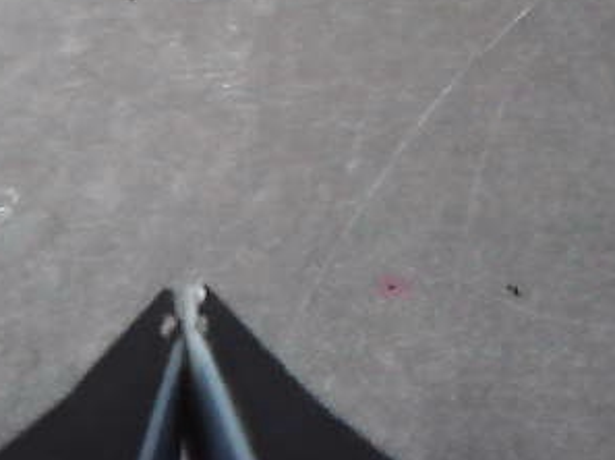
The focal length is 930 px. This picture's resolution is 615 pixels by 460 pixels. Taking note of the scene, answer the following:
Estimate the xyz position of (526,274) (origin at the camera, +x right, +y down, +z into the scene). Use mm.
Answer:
(68, 13, 306)

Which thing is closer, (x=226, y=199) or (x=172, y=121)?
(x=226, y=199)

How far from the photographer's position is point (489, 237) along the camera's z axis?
1.053 ft

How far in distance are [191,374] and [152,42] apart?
0.37 metres

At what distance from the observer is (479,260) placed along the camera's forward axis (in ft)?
1.03

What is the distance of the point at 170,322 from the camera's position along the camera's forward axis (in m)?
0.12

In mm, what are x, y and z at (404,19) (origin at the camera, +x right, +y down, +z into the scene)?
(46, -100, 444)

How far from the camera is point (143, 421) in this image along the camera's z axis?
0.299 ft

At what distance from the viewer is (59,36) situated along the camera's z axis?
18.63 inches

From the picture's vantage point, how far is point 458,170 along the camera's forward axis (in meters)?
0.35

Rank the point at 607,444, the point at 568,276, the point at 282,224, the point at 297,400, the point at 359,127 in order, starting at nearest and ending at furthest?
the point at 297,400 < the point at 607,444 < the point at 568,276 < the point at 282,224 < the point at 359,127

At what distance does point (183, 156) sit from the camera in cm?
37.6

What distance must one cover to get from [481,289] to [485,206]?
0.04 meters

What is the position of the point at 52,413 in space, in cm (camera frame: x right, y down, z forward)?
(-2.5, 1.8, 9.2)

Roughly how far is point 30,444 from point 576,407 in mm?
206

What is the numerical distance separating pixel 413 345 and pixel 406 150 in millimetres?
99

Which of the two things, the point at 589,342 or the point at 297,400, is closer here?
the point at 297,400

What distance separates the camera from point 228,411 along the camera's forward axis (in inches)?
3.74

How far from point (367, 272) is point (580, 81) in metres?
0.14

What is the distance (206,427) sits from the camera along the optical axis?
4.16 inches

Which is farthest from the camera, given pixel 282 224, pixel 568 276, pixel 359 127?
pixel 359 127

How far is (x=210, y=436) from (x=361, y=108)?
11.62 inches
